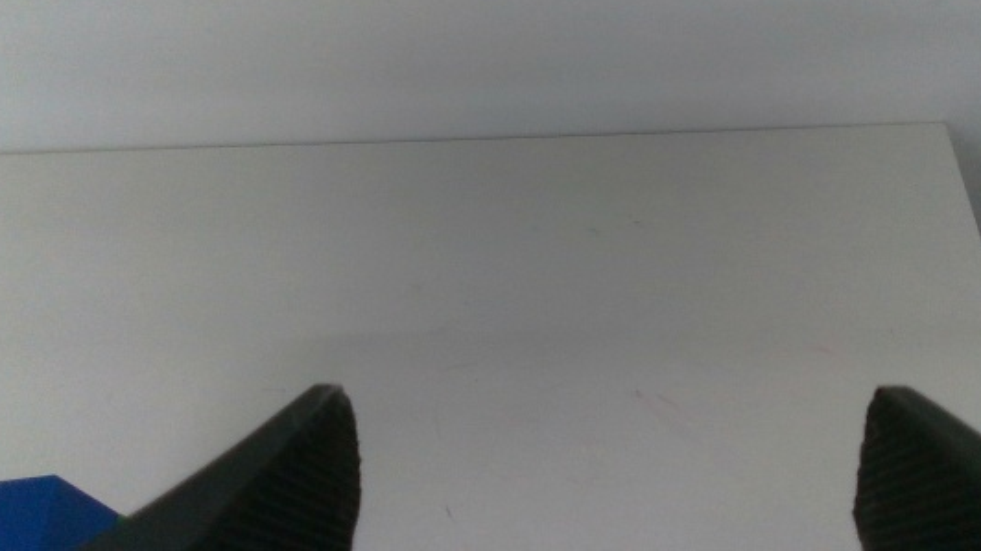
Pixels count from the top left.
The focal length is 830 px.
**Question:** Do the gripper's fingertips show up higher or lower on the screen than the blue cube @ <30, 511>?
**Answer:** higher

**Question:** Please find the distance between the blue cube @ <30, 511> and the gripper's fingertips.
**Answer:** 0.358 meters

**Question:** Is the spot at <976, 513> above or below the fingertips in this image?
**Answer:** below

